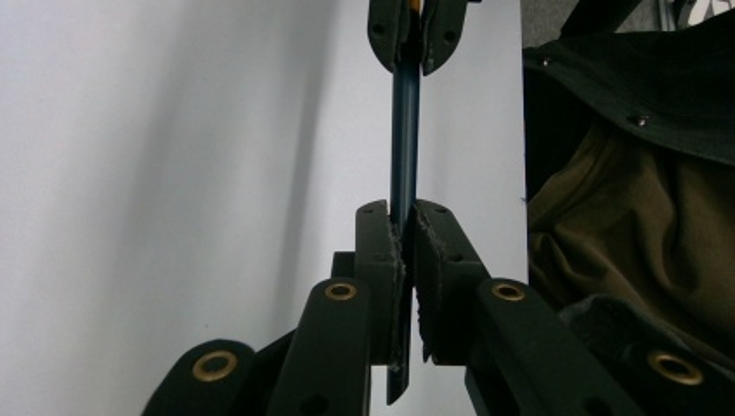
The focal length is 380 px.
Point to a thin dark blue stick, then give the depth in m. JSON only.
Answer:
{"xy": [404, 130], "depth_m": 0.093}

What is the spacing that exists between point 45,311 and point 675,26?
146.7 centimetres

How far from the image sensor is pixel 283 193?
185mm

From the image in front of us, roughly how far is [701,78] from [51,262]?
1.497ft

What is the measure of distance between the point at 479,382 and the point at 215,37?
0.203 metres

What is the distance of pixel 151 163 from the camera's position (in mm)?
179

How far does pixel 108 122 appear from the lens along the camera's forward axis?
18.0 cm

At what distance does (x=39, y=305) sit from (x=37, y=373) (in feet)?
0.090

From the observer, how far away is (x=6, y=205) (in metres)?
0.166

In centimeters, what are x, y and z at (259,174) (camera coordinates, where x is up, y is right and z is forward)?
(1.7, -5.4, 18.5)

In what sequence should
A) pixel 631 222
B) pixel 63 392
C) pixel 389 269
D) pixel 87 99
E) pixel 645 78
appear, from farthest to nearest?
1. pixel 645 78
2. pixel 631 222
3. pixel 87 99
4. pixel 63 392
5. pixel 389 269

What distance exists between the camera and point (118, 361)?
0.160 m

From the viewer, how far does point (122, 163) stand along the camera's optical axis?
0.580 ft

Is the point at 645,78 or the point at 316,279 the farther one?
the point at 645,78

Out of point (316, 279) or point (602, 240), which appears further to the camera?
point (602, 240)

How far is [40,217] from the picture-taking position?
167 mm

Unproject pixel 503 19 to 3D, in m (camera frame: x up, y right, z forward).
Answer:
(0.114, 0.082, 0.226)

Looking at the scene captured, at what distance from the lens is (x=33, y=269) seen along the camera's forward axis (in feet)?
0.533
